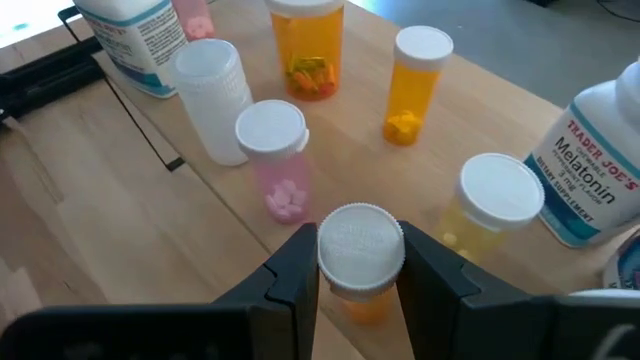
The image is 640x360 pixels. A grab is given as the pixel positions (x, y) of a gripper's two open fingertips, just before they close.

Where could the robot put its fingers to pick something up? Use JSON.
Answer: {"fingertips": [[419, 191], [528, 265]]}

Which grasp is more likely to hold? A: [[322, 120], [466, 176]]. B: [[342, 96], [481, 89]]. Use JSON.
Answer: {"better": "B", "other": "misses"}

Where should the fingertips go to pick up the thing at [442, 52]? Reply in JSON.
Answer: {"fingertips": [[367, 85], [458, 101]]}

